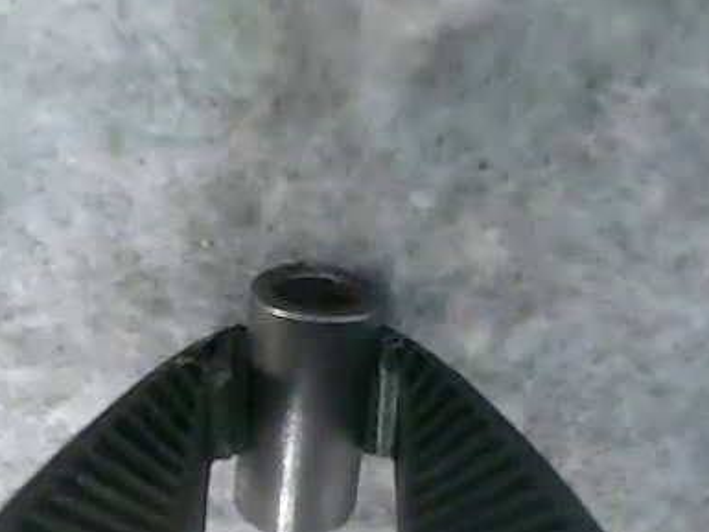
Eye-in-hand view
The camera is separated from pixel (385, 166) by 113 mm.
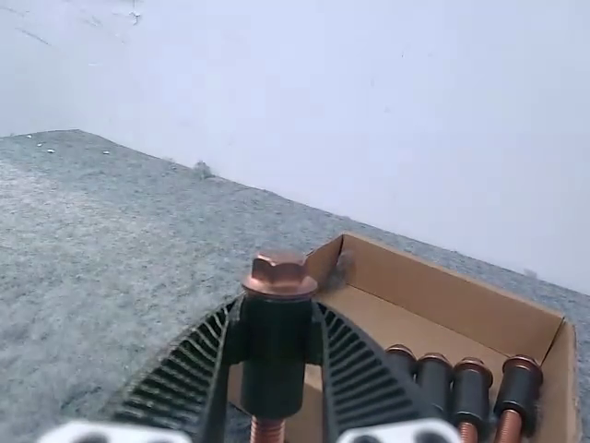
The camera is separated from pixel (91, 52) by 566 mm.
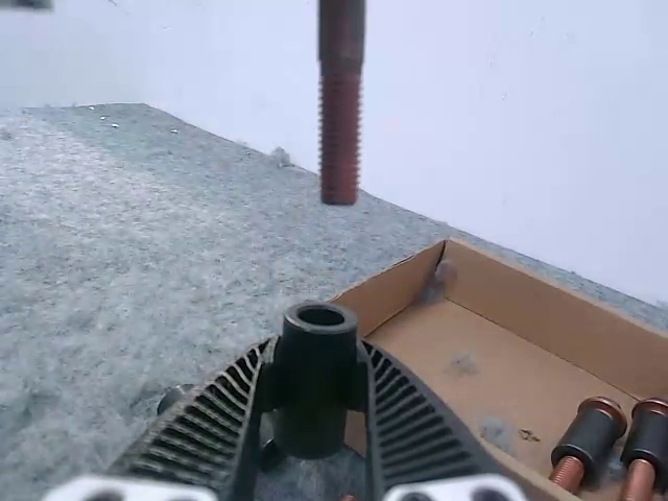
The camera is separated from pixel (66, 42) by 686 mm.
